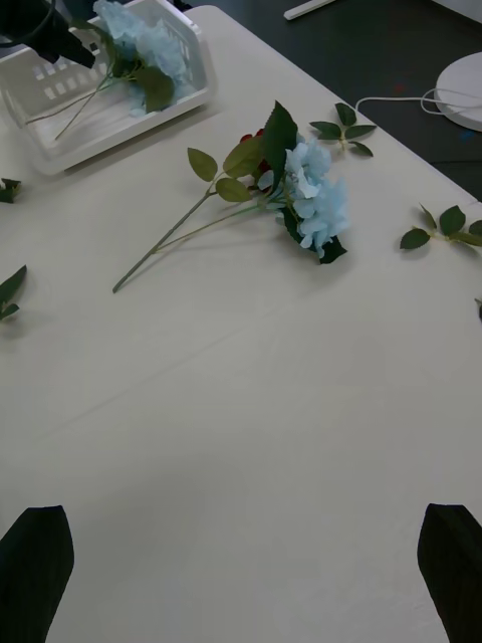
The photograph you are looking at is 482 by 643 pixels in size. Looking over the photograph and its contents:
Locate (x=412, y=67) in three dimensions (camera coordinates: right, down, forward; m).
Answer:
(0.883, -1.280, 1.957)

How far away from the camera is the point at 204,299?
1.759 ft

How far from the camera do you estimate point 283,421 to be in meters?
0.437

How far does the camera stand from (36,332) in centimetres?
55.6

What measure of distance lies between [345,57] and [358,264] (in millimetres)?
2129

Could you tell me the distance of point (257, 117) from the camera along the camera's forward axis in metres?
0.720

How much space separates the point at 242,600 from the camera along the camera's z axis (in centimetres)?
36.1

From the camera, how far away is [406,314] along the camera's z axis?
0.476 m

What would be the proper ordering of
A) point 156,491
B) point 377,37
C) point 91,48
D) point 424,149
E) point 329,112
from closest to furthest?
point 156,491, point 329,112, point 91,48, point 424,149, point 377,37

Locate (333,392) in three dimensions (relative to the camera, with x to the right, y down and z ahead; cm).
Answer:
(11.0, 7.8, 44.4)

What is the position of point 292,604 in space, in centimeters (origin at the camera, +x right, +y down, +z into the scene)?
(5.1, 25.5, 35.3)

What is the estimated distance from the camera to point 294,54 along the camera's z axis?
2.214 meters

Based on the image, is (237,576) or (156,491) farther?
(156,491)

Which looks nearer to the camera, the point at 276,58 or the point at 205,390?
the point at 205,390

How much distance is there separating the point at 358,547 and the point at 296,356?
0.205 m

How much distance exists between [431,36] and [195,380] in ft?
8.121

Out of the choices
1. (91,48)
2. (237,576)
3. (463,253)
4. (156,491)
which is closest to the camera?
(237,576)

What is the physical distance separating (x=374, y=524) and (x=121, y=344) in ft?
1.182

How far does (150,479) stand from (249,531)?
4.72 inches

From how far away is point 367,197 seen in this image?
1.903 feet

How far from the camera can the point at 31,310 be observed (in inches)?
22.72

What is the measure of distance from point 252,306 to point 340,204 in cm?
17.0

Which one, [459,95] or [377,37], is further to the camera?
[377,37]
